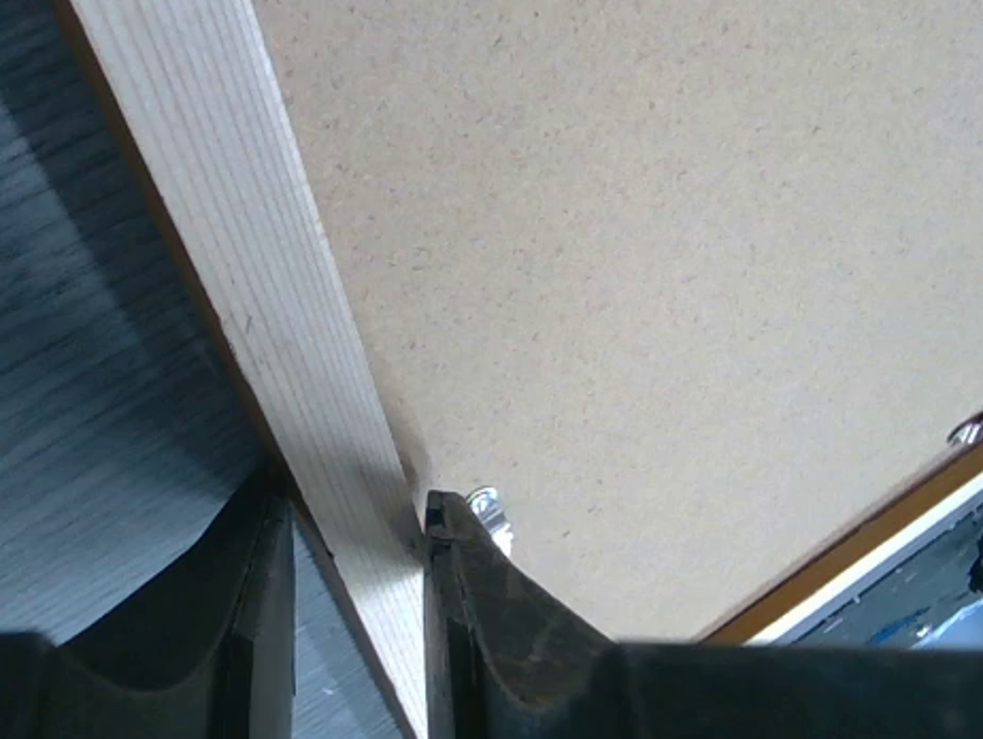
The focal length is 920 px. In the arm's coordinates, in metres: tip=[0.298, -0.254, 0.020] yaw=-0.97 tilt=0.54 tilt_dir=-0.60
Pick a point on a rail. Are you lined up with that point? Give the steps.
Rail: at (205, 107)
Spot straight below the gripper: (363, 500)
Offset right in the picture ≈ -0.020 m
Offset up in the picture ≈ 0.070 m
Picture right, in the arm's axes = (cos(yaw), sin(yaw)) = (cos(-0.97), sin(-0.97)) = (0.565, -0.825)
Picture up, in the arm's axes = (-sin(yaw), cos(yaw)) = (0.825, 0.565)
Move = offset right · picture right + offset up · picture up = -0.020 · (0.565, -0.825) + 0.070 · (0.825, 0.565) = (0.046, 0.056) m
New position = tip + move = (0.298, -0.254) + (0.046, 0.056) = (0.344, -0.198) m
Length of the move = √(0.046² + 0.056²) = 0.072 m
Lined up (within 0.02 m)? 0.072 ≥ 0.02, so no
